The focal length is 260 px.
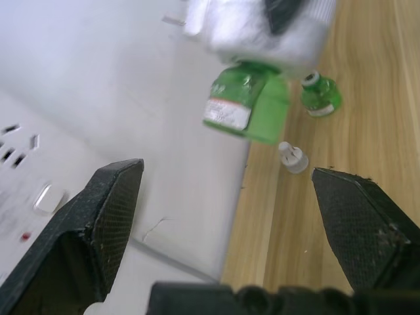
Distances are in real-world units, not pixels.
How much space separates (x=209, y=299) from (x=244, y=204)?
0.301 metres

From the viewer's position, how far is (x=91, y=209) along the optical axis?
0.065 meters

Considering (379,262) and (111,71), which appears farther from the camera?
(111,71)

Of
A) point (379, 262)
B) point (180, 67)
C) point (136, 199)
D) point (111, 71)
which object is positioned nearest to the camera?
point (379, 262)

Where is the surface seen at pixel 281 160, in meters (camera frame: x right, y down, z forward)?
(0.091, 0.005, 0.336)

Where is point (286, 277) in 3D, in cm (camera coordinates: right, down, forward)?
(7.4, 11.9, 25.2)

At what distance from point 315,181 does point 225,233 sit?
0.228m

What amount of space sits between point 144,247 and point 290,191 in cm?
17.4

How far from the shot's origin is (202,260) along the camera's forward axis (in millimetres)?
285

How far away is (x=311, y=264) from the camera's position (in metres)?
0.242

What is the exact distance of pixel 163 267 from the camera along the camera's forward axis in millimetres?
245

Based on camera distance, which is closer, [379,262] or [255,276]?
[379,262]

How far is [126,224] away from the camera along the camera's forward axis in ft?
0.273

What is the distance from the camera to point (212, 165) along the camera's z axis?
1.065ft

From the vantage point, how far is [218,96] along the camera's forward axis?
0.469ft

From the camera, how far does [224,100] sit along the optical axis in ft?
0.463

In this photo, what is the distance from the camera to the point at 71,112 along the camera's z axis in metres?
0.211

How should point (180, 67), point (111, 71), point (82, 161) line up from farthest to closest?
point (180, 67) > point (111, 71) > point (82, 161)

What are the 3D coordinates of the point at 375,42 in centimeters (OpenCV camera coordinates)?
(22.1, -15.3, 34.3)

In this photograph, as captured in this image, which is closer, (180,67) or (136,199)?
(136,199)

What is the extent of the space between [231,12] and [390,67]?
27.4 centimetres

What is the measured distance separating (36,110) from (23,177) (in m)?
0.063

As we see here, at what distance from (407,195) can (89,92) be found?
0.947 ft
